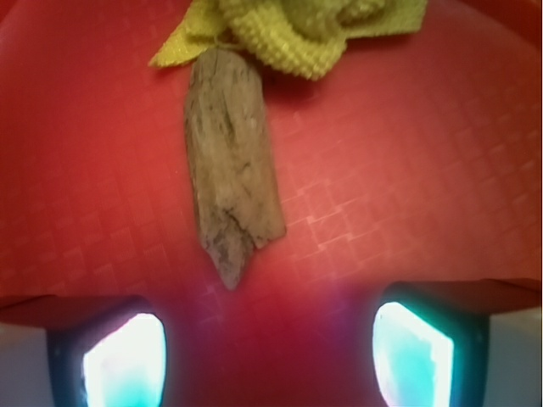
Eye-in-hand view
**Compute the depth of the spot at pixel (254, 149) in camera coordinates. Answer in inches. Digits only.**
2.8

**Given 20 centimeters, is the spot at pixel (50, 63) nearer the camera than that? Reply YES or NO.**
YES

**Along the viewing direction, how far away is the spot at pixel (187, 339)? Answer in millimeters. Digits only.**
78

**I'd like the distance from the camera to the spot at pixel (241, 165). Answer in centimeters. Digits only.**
6.9

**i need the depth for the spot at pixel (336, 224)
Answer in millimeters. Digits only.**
80

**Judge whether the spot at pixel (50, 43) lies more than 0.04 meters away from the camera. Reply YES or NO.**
YES

